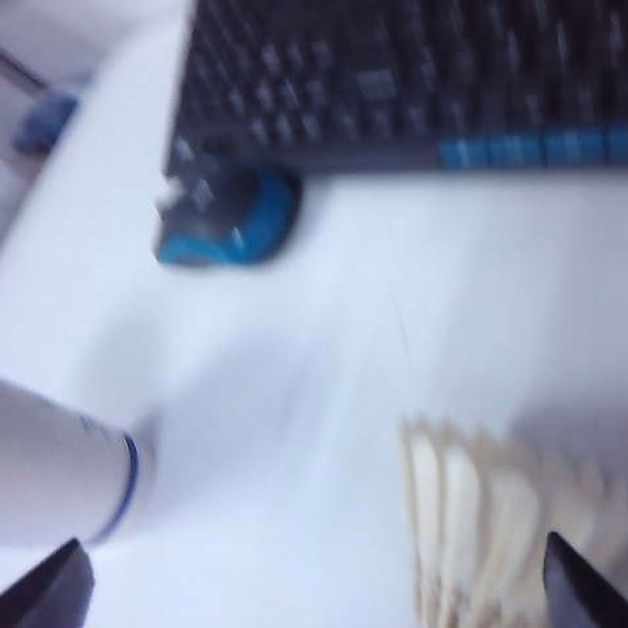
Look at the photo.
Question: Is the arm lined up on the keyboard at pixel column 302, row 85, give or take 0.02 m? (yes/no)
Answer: No

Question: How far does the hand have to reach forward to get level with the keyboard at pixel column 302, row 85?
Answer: 10.3 in

